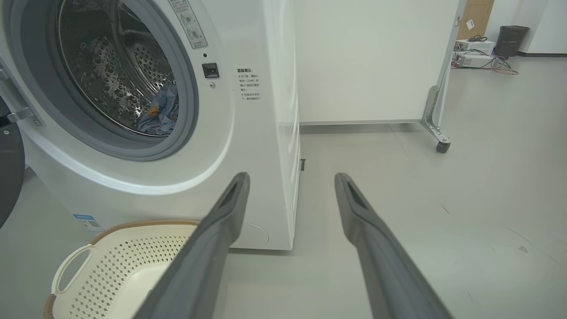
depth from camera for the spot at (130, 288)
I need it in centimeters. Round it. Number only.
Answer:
51
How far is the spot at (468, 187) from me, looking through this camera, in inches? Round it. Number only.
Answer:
27
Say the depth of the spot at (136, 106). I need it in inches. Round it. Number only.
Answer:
23
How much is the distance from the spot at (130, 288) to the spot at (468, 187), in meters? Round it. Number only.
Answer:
1.02
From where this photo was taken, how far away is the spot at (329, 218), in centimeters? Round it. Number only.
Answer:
64
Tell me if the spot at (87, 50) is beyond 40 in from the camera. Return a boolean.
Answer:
False
